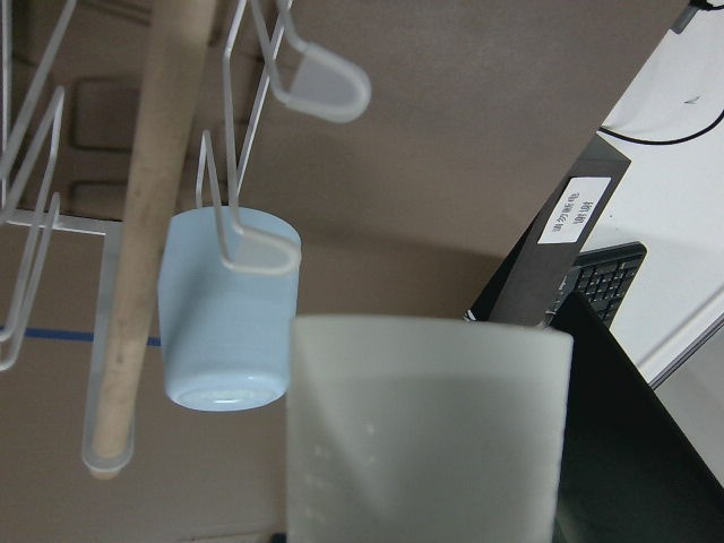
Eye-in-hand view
**For the log: distance between the pale blue cup at pixel (226, 322) and the spot at pixel (282, 350), in centimetres?**
2.8 cm.

**Which has more distance from the camera: the spot at pixel (119, 408) or the spot at pixel (84, 348)?**
The spot at pixel (84, 348).

**Tell me: the pale blue cup at pixel (226, 322) or the spot at pixel (232, 513), which is nearer the camera?**
The pale blue cup at pixel (226, 322).

**Estimate depth: the spot at pixel (282, 41). (in centimetres)**
29.8 cm.

**Who's farther from the camera here, the spot at pixel (282, 350) or the spot at pixel (597, 468)?**
The spot at pixel (597, 468).

**Could you check if the spot at pixel (278, 293) is closer to the camera than 14 cm? (yes/no)**
No.

**Distance of the spot at pixel (597, 468) relative to the spot at pixel (119, 408), in centimetres?**
42.3 cm.

